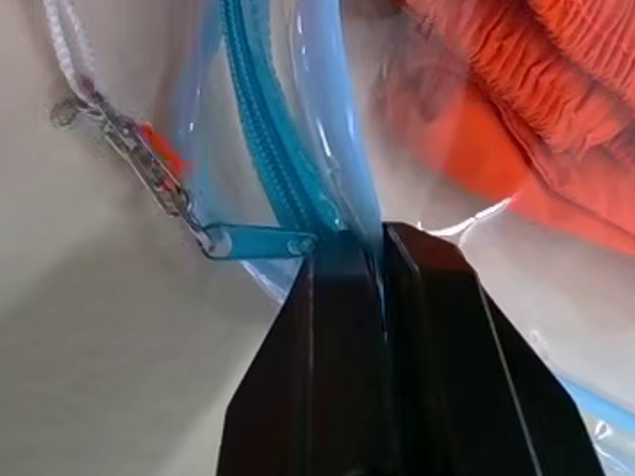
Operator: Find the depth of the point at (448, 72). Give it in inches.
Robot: 5.0 in.
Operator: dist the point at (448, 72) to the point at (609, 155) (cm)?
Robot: 3.7 cm.
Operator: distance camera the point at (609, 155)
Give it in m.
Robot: 0.138 m.
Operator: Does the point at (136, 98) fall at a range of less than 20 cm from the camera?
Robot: Yes.
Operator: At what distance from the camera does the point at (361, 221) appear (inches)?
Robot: 3.6 in.
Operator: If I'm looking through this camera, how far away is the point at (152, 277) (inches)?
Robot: 4.2 in.
